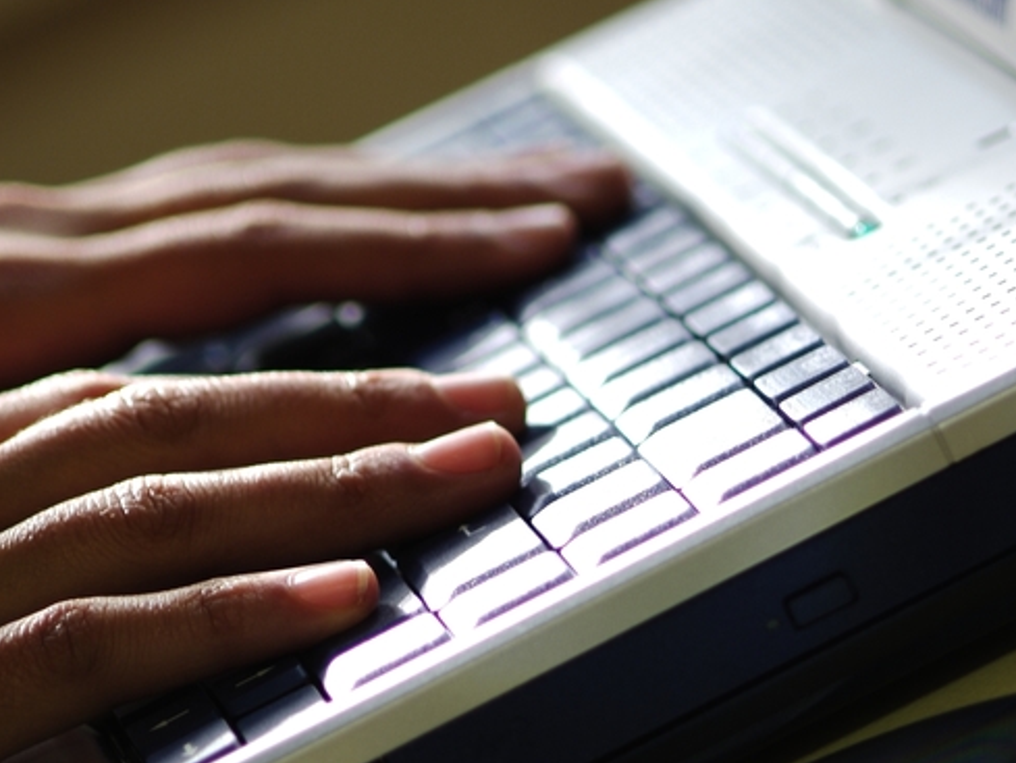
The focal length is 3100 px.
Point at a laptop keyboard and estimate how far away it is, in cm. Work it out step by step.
Pixel: (591, 445)
Opposite edges: (115, 720), (767, 290)
Size in pixels = √((767 - 115)² + (720 - 290)²) = 781 px
Physical size ≈ 12.5 cm
Distance from the camera = focal length · physical size / size in pixels = 3100 · 12.5 / 781 = 49.6 cm
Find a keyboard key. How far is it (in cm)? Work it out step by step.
Pixel: (711, 437)
Opposite edges: (649, 462), (769, 408)
Size in pixels = √((769 - 649)² + (462 - 408)²) = 132 px
Physical size ≈ 2.1 cm
Distance from the camera = focal length · physical size / size in pixels = 3100 · 2.1 / 132 = 49.3 cm
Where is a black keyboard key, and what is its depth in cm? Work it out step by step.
Pixel: (468, 556)
Opposite edges: (408, 581), (530, 531)
Size in pixels = √((530 - 408)² + (581 - 531)²) = 132 px
Physical size ≈ 2.1 cm
Distance from the camera = focal length · physical size / size in pixels = 3100 · 2.1 / 132 = 49.3 cm
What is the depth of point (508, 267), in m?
0.575
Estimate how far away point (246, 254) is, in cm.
58.9
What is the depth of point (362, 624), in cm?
47.5
